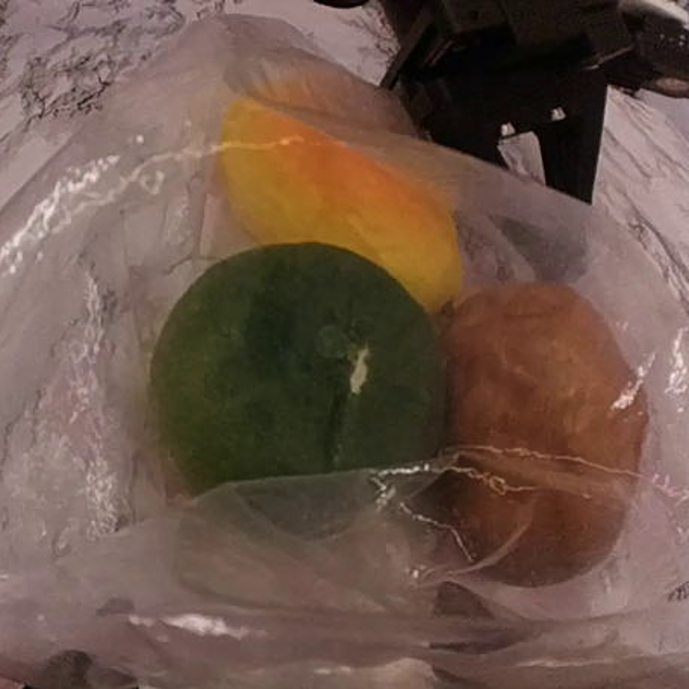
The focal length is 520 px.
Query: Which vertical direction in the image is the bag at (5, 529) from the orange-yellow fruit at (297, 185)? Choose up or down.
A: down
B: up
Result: A: down
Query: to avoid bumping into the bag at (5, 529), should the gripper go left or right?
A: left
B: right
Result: B: right
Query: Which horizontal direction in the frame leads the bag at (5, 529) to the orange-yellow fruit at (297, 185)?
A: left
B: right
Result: B: right
